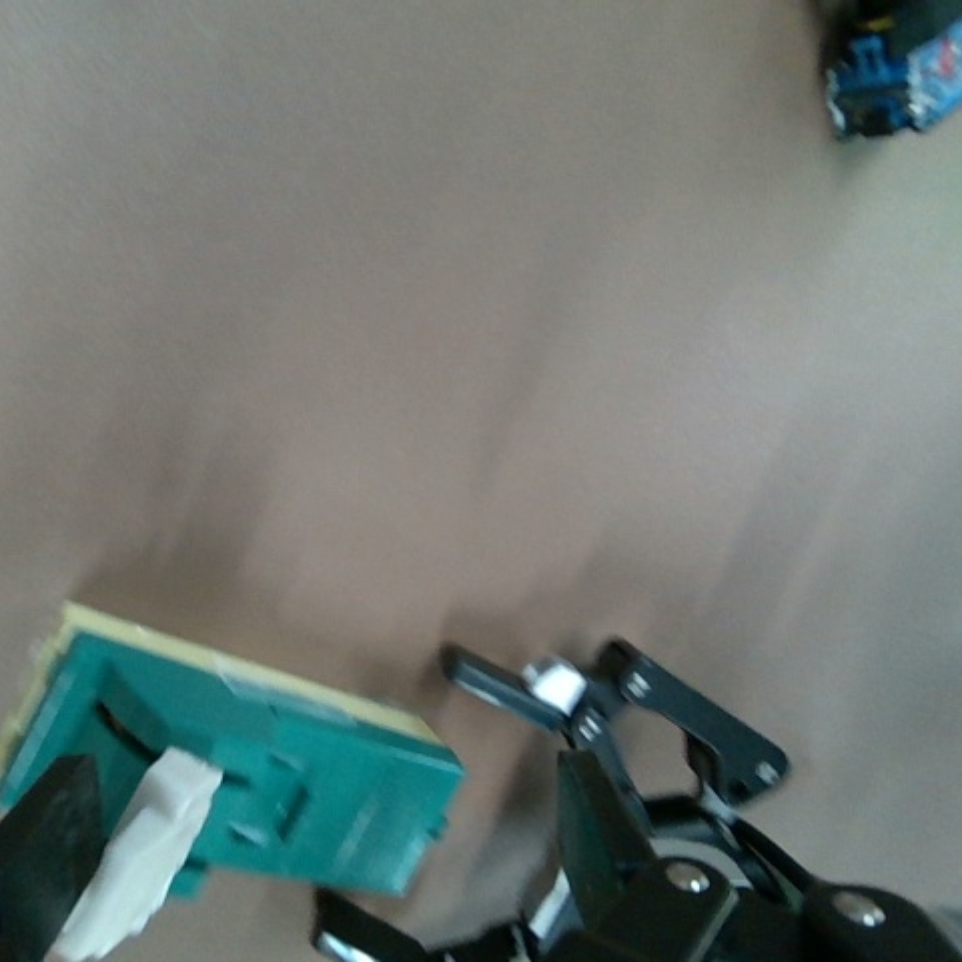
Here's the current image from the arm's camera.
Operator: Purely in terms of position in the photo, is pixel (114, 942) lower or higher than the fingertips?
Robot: Lower.
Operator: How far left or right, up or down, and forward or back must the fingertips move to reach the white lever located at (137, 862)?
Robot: 3.4 cm left / 0.6 cm down / 2.4 cm back.
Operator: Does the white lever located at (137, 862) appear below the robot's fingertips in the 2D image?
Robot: Yes.
